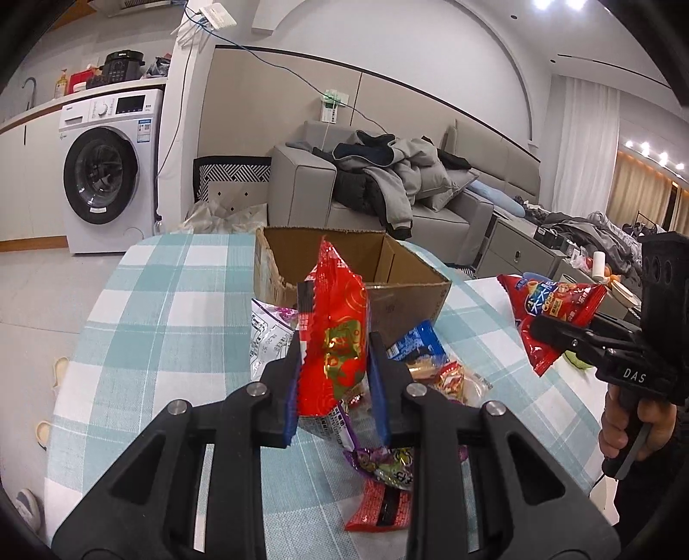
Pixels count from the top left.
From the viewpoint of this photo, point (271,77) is 136.4 cm away.
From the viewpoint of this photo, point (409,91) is 168.2 cm away.
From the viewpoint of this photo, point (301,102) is 151.8 cm away.
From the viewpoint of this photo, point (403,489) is 14.3 cm away.
